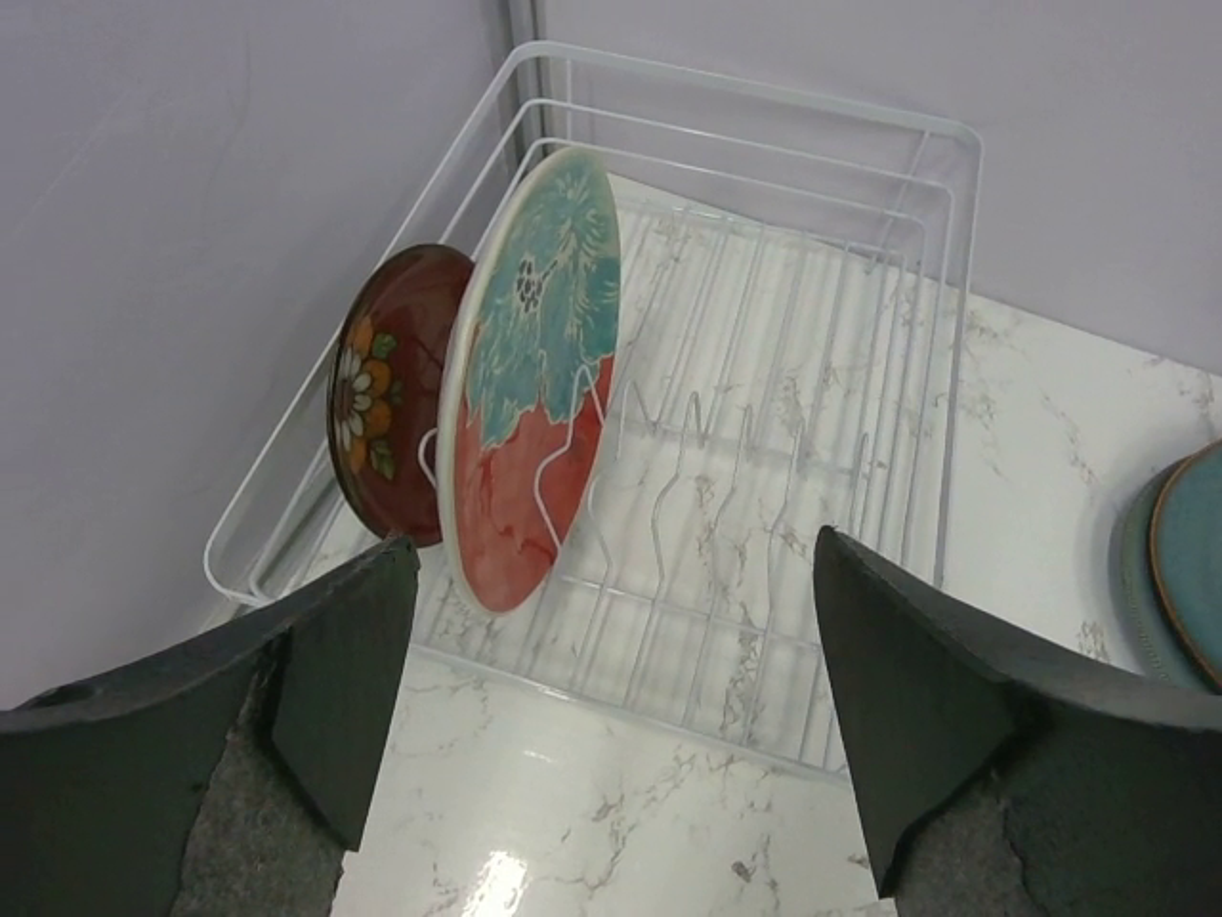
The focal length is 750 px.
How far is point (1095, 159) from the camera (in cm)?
43.5
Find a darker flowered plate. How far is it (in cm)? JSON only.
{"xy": [380, 411], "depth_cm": 37.6}
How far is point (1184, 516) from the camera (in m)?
0.442
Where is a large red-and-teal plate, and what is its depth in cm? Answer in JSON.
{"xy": [533, 383], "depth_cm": 37.8}
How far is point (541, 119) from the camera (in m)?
0.565
